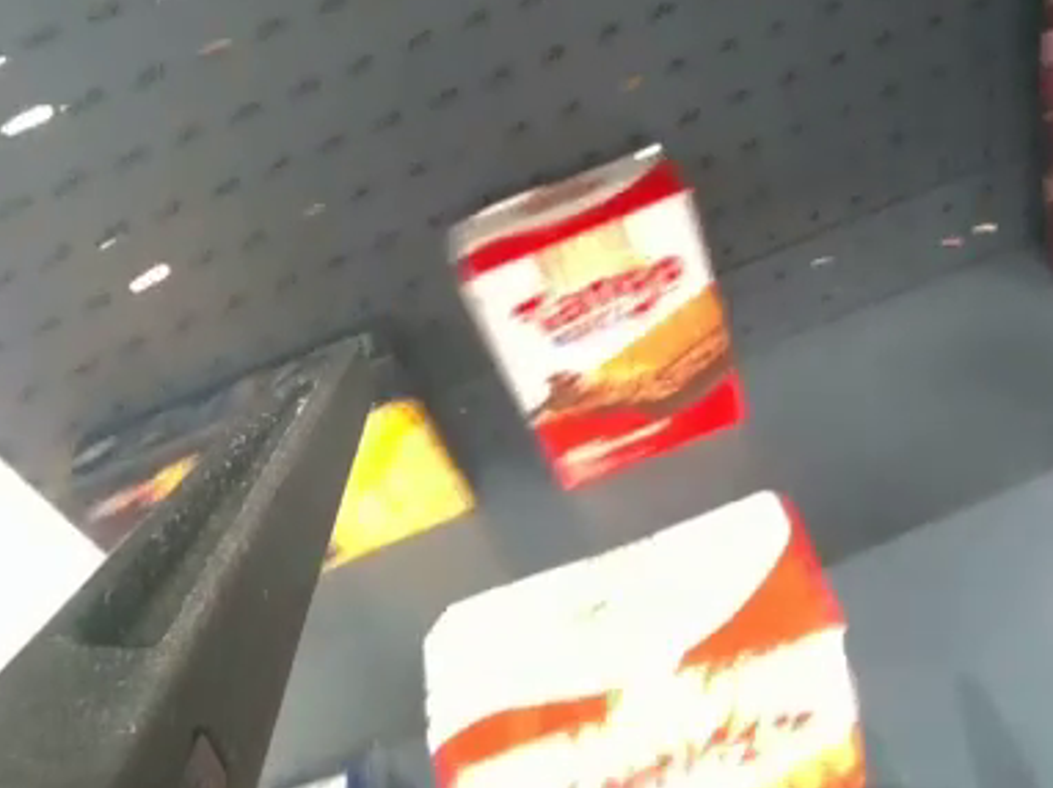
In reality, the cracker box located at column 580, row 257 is 103 millimeters wide.
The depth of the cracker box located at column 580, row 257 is 371 millimeters.
